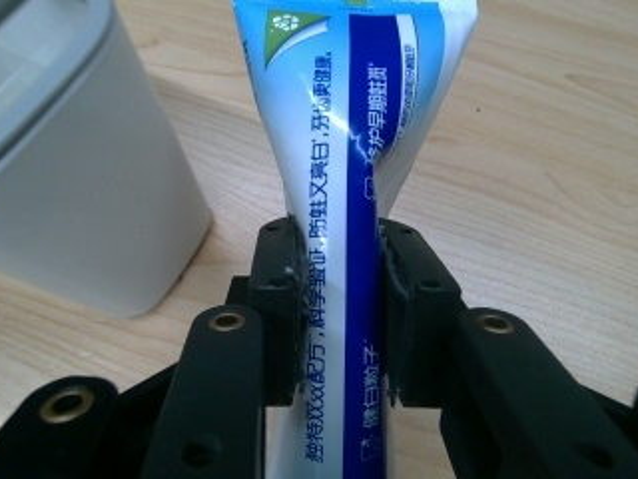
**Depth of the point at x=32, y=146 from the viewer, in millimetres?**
Roughly 92 mm.

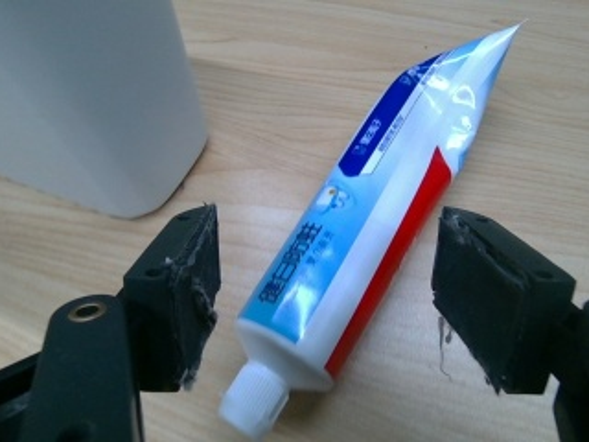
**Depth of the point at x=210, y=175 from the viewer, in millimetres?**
Roughly 198 mm.

